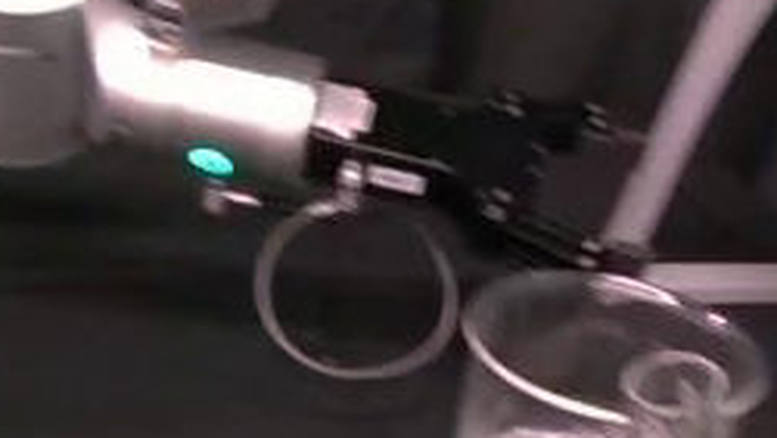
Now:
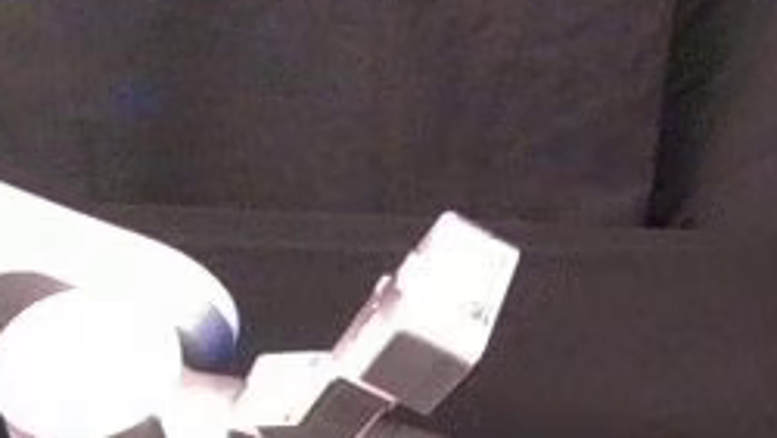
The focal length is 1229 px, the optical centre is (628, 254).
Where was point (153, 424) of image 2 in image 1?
[77, 15]
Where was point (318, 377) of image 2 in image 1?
out of view
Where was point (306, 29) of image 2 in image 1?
out of view
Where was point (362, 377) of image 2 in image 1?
out of view
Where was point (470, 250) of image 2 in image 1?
out of view
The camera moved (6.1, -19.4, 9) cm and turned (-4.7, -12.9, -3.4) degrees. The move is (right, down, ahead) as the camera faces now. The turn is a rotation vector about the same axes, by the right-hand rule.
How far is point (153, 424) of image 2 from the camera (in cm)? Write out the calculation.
Same point in image 1: (77, 15)
Lens distortion: small
Corrected for the turn = (77, 15) rotated by (4.7, 12.9, 3.4) degrees = (393, -94)
Shift in y = -94 − 424 = -518 px
Pixels from centre = -94 − 254 = -348 px
Depth = (focal length × move down − pixels from centre × move ahead) ÷ shift = (1229 × (-19.4) − (-348) × 9) ÷ (-518) = (-23842.6 − (-3132)) ÷ (-518) = -20710.6 ÷ (-518) = 40.0 cm
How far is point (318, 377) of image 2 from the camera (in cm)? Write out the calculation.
Same point in image 1: out of view, so can't triangulate
Depth by eye ≈ 37.6 cm
